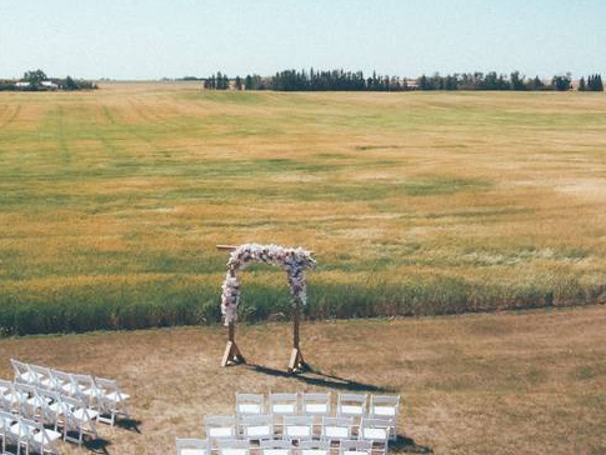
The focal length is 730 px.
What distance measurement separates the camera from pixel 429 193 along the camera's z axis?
48329 mm

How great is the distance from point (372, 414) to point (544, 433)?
4.13 m

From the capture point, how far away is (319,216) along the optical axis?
1621 inches

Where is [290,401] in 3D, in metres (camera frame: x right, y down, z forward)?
(-0.33, 4.34, 18.05)

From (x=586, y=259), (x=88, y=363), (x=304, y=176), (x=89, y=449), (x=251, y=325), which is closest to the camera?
(x=89, y=449)

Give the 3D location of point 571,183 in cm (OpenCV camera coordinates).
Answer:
(1779, -291, 5149)

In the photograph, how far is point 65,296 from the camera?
82.6ft

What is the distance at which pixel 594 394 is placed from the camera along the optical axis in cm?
1976

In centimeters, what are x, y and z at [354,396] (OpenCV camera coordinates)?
(118, 402, 1738)

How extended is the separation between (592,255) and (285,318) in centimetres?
1552

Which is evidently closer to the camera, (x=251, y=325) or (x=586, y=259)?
(x=251, y=325)

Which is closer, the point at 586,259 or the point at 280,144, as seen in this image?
the point at 586,259

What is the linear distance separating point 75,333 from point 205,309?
4520mm

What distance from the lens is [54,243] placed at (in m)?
32.7

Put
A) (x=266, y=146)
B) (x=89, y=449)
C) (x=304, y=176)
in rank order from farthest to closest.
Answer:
1. (x=266, y=146)
2. (x=304, y=176)
3. (x=89, y=449)

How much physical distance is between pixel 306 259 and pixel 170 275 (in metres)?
9.06

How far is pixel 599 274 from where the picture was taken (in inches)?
1213

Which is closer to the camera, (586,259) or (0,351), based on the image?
(0,351)

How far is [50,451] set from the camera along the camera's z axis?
14767 mm

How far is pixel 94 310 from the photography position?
2405 cm

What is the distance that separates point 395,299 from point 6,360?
13.5 metres

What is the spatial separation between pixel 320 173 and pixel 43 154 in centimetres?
2401

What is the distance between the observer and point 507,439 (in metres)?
16.9
